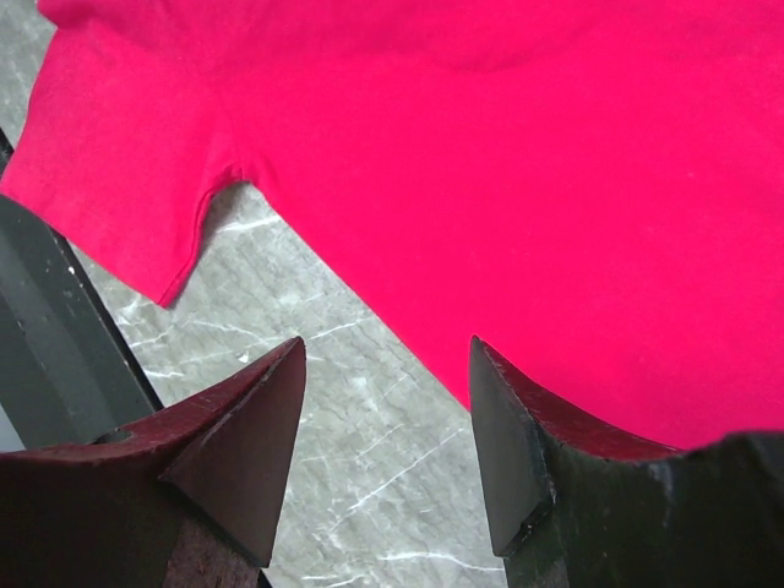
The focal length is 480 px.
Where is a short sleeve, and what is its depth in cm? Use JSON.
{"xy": [120, 159], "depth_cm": 32.2}
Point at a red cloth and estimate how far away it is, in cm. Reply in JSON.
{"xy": [545, 178], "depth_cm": 25.2}
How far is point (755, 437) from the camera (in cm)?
3.4
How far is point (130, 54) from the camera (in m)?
0.316
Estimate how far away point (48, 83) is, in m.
0.336
